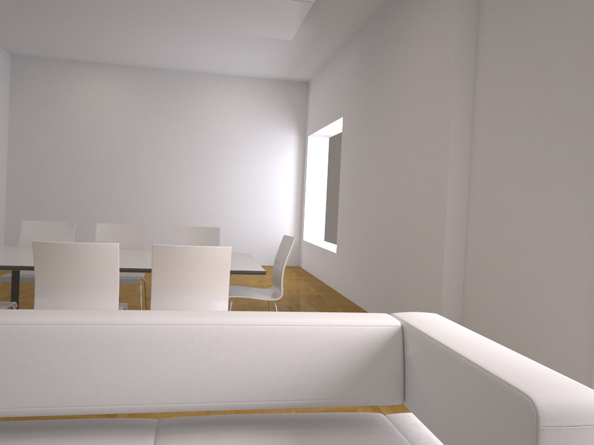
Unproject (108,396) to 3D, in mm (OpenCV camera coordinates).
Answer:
(-524, 513, 1427)

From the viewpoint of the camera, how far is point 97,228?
4922 millimetres

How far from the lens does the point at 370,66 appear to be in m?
6.14

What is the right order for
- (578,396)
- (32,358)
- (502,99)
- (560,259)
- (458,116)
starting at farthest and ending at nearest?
1. (458,116)
2. (502,99)
3. (560,259)
4. (32,358)
5. (578,396)

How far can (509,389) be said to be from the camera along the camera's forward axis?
108 centimetres

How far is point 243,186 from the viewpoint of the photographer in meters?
9.56

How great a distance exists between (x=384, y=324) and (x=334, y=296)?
518 centimetres

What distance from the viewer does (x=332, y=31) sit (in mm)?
6808

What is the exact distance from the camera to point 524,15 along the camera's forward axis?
352cm

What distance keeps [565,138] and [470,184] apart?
1.10 meters

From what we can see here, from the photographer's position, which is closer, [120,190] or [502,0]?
[502,0]

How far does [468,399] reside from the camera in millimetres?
1230

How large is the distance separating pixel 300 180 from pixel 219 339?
327 inches

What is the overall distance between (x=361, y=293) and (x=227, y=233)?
4.01 metres

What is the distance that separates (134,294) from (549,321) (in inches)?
186

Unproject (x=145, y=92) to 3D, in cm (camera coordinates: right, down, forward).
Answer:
(-270, -213, 919)

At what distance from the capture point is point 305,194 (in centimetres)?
956

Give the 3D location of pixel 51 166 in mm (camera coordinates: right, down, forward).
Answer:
(-4255, -795, 8928)

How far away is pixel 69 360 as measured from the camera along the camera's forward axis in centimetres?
142

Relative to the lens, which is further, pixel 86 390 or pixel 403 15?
pixel 403 15

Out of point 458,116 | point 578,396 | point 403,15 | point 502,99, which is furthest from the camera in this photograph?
point 403,15

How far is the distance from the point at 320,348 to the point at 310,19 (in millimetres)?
5599

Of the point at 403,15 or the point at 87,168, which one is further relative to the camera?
the point at 87,168
